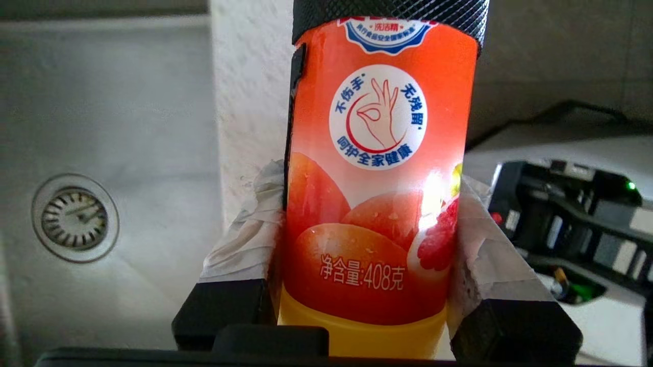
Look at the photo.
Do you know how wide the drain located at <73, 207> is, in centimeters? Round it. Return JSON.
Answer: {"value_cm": 11}
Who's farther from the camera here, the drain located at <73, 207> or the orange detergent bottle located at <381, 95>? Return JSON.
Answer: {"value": "drain"}
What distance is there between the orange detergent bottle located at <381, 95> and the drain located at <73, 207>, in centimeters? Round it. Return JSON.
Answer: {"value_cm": 47}
